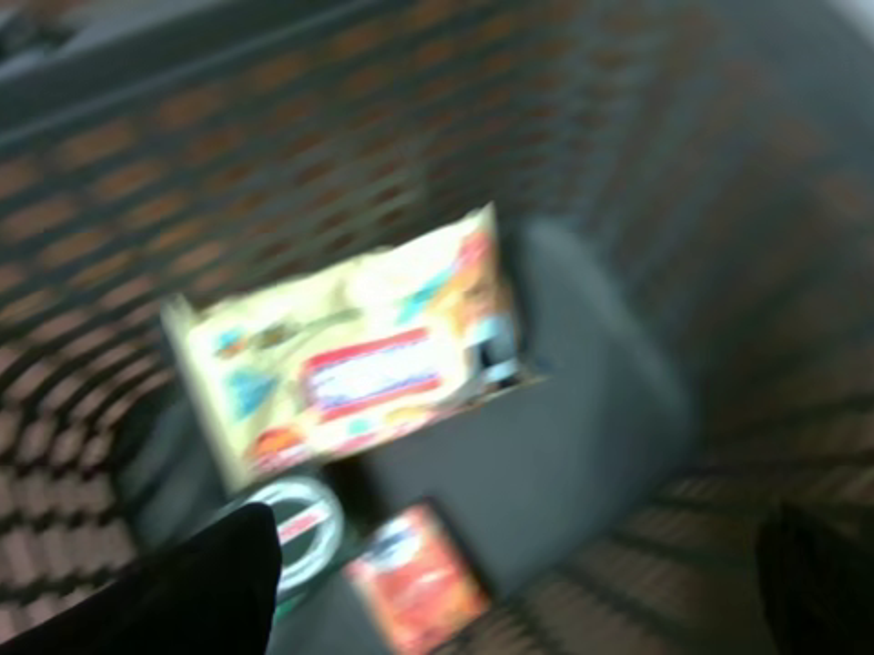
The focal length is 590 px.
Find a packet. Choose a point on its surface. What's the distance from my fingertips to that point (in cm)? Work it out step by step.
Where the fingertips would meet: at (508, 538), depth ~ 9.5 cm
Packet: at (410, 575), depth ~ 34.8 cm
Ahead = object depth - fingertip depth = 34.8 - 9.5 = 25.3 cm
Right of the fingertips ~ -6.0 cm
Down from the fingertips ~ 11.2 cm
Straight-line distance = sqrt(ahead**2 + right**2 + down**2) = sqrt(25.3**2 + (-6.0)**2 + 11.2**2) = 28.3 cm
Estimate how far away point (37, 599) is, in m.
0.269
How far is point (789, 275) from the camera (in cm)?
30.3
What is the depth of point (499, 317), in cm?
37.5
